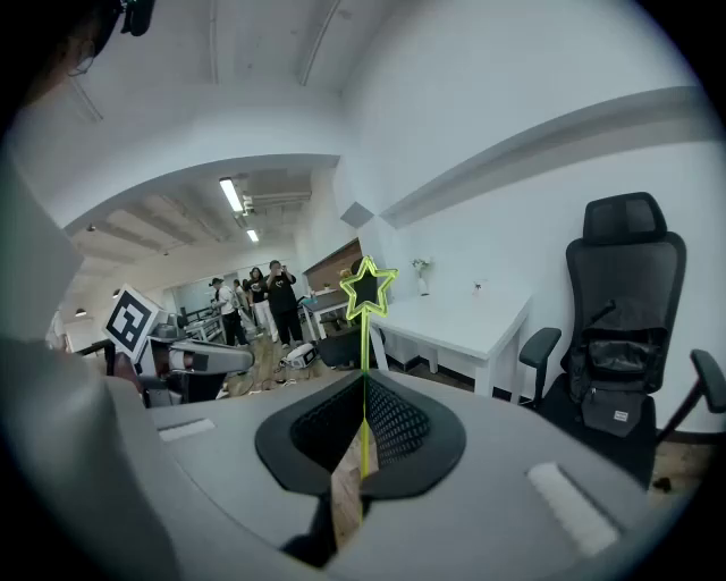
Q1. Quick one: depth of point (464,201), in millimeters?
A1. Looks like 862 millimeters.

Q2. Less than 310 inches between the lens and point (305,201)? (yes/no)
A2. yes

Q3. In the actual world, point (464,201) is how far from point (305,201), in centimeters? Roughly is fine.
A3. Approximately 339 centimeters.

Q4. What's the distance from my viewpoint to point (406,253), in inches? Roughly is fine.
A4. It's roughly 56 inches from the lens.

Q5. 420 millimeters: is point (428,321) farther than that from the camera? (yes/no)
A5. yes

